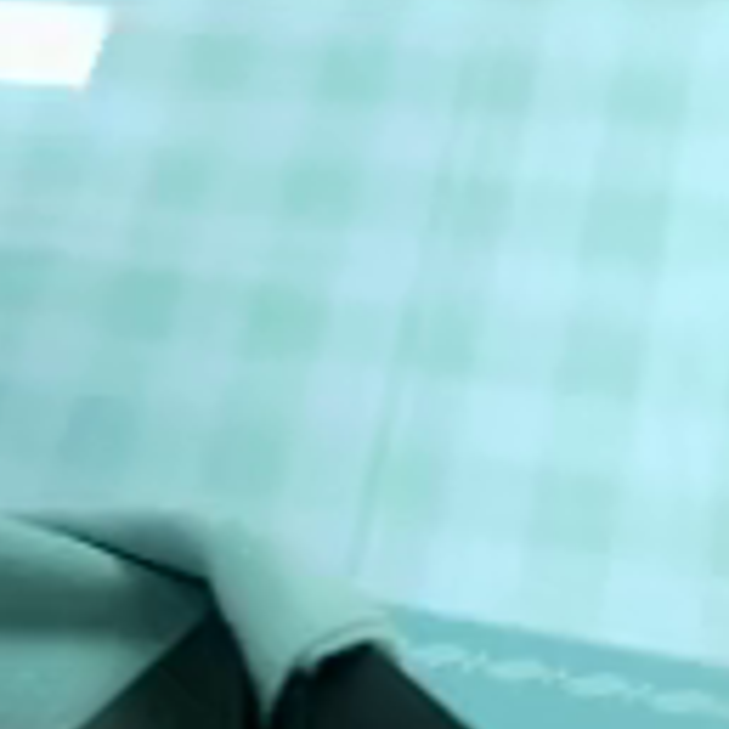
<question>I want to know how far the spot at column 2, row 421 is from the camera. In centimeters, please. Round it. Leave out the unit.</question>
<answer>67</answer>
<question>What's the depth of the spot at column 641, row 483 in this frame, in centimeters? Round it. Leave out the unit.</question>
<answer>61</answer>
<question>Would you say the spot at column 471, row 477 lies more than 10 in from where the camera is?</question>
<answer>yes</answer>
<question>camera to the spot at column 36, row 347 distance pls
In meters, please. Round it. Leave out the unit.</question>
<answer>0.68</answer>
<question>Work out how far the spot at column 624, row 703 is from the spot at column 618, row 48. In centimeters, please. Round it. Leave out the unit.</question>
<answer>35</answer>
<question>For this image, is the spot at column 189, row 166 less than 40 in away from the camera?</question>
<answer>yes</answer>
